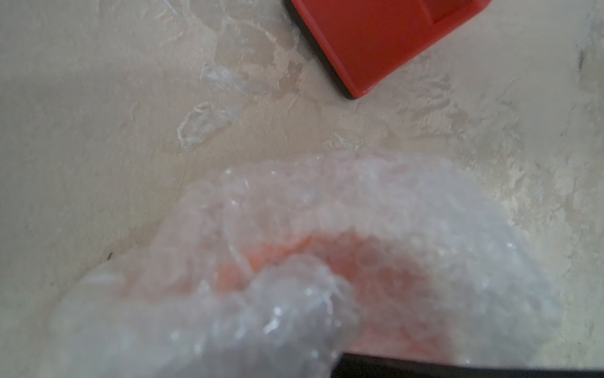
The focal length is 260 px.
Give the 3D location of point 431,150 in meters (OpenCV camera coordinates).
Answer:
(0.083, -0.024, 0.185)

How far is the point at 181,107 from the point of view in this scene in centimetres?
10.3

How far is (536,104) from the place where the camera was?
0.816ft

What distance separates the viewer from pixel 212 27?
0.355 feet

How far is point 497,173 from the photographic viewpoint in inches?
8.96

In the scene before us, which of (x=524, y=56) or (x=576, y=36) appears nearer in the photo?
(x=524, y=56)

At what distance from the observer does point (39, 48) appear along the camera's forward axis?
0.08 m

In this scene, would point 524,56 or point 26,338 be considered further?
point 524,56

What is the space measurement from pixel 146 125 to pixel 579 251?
41.6 cm

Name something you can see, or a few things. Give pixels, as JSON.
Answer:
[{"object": "orange bowl", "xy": [385, 281]}]

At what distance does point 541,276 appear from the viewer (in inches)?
10.80

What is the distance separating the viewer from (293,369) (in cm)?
7.0

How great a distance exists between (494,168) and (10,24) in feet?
0.94

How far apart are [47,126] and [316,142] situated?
11.1 centimetres

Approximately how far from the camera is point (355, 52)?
13.1cm

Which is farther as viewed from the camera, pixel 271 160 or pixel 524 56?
pixel 524 56

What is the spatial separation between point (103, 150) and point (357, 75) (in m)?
0.12

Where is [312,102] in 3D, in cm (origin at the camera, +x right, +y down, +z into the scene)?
(0.4, -4.1, 13.5)
